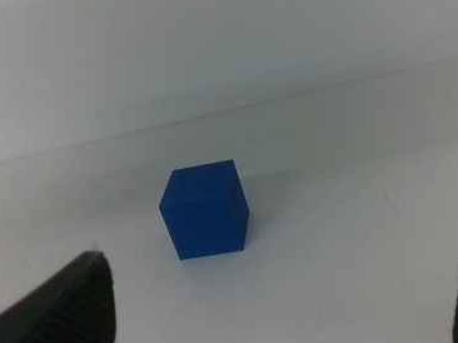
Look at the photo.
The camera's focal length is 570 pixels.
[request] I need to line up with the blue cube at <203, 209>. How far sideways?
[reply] Left: 4.5 centimetres.
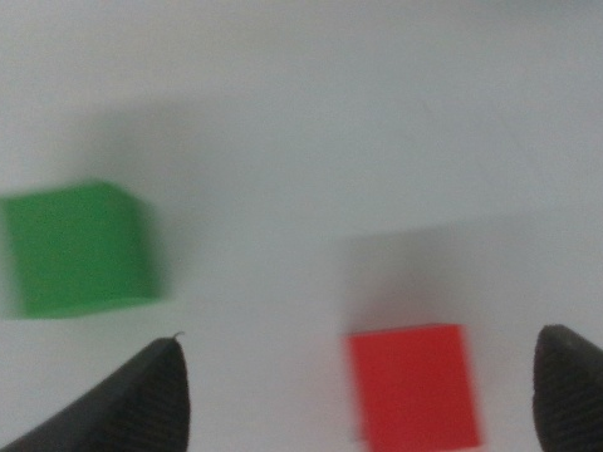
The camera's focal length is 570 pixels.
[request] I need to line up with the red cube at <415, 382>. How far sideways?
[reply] Right: 2.5 centimetres.
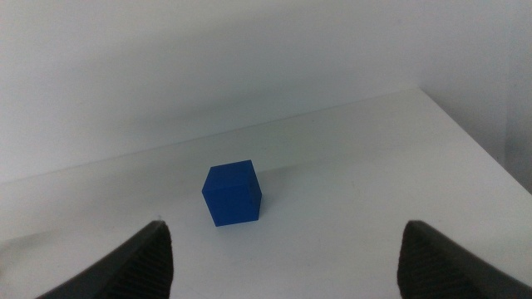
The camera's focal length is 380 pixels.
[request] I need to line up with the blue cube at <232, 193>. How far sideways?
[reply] Left: 4.4 centimetres.
